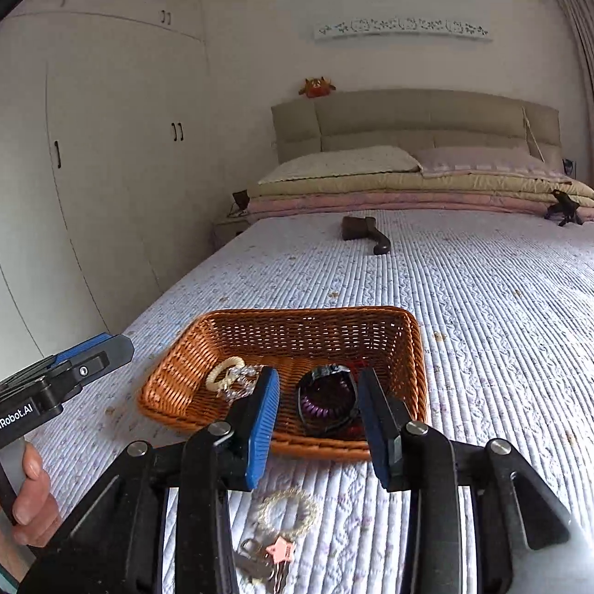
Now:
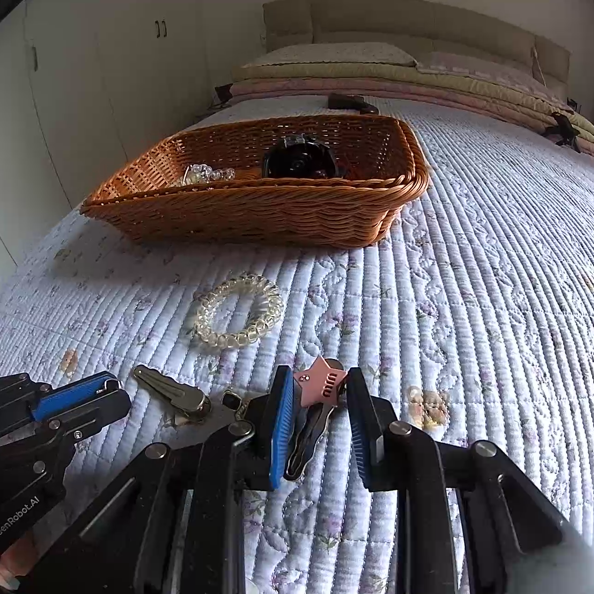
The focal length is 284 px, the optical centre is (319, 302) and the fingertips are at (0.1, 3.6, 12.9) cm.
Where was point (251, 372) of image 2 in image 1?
[300, 554]
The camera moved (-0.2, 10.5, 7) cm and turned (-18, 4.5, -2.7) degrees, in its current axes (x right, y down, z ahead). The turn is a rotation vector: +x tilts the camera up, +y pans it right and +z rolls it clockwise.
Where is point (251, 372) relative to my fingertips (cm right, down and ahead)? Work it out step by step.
Same point in image 1: (300, 554)
Lens distortion: too large to triangulate
Depth ≈ 14.2 cm
Right of the camera ≈ -3.6 cm
Down from the camera ≈ 3.7 cm
Offset = (right, down, depth) - fingertips = (-3.6, 3.7, 14.2) - (0.1, 3.6, 12.9) = (-3.7, 0.1, 1.3) cm
If I closed now, would that point be between the fingertips? maybe
